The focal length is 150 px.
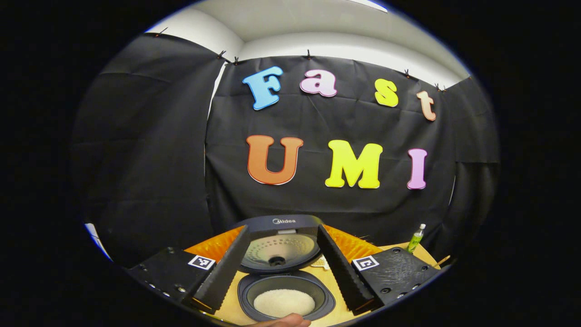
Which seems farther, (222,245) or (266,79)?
(266,79)

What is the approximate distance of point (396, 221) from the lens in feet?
2.269

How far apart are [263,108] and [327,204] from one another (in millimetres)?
751

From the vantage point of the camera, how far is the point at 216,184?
83.8 centimetres

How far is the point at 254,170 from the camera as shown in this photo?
0.800 m

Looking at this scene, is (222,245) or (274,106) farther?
(274,106)

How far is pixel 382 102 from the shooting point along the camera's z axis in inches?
27.47

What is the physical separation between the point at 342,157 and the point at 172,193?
3.331 ft

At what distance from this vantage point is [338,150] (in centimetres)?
76.7

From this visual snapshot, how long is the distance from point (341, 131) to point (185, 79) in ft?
3.432

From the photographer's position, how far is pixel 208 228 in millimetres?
826

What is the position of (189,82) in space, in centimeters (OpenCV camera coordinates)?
(-63.4, -59.8, 59.8)

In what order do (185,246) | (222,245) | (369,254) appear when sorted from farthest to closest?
(185,246), (222,245), (369,254)

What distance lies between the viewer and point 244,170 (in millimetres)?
805

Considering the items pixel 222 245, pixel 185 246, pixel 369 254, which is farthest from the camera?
pixel 185 246

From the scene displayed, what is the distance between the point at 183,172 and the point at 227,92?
67.0 centimetres

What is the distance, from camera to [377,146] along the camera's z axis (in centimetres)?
73.7

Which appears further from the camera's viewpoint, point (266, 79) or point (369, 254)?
point (266, 79)

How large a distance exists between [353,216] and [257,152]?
70.7cm

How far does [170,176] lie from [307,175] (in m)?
0.794

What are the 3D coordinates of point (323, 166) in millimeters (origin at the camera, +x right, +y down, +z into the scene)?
(188, 3, 778)

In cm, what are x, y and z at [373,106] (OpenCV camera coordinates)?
(52.0, -42.2, 71.4)

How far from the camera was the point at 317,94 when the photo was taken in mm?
770
